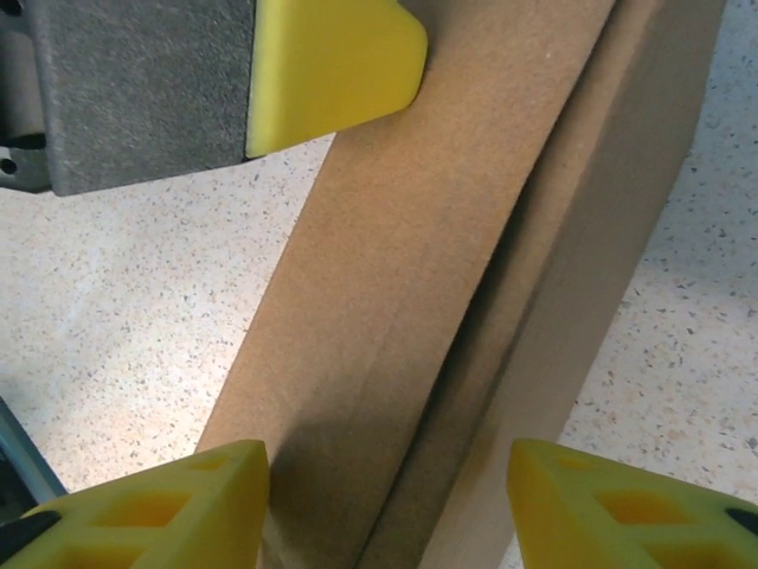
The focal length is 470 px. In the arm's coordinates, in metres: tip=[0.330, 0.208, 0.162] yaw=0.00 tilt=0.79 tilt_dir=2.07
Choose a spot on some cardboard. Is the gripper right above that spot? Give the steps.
Cardboard: pixel (403, 296)
Where the gripper would land: (387, 461)
Error right in the picture ≈ 0.008 m
Error up in the picture ≈ 0.031 m
Picture right, in the arm's axes = (cos(yaw), sin(yaw)) = (cos(0.00), sin(0.00)) = (1.000, 0.000)
Picture up, in the arm's axes = (-sin(yaw), cos(yaw)) = (0.000, 1.000)
Move = error right × picture right + error up × picture up = 0.008 × (1.000, 0.000) + 0.031 × (0.000, 1.000) = (0.008, 0.031) m
Goal = tip + move = (0.330, 0.208) + (0.008, 0.031) = (0.338, 0.239) m
Distance to move = √(0.008² + 0.031²) = 0.032 m
Lined up (within 0.02 m)? 0.032 ≥ 0.02, so no
